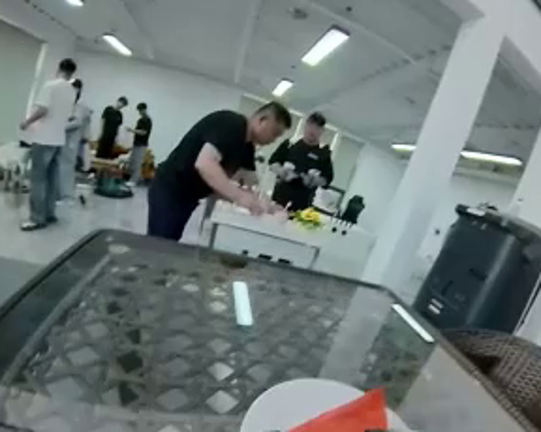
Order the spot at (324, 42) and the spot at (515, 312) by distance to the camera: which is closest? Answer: The spot at (515, 312).
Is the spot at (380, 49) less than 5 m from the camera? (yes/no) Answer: Yes.
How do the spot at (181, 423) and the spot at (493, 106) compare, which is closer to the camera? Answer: The spot at (181, 423).
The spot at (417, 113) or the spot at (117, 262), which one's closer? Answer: The spot at (117, 262).
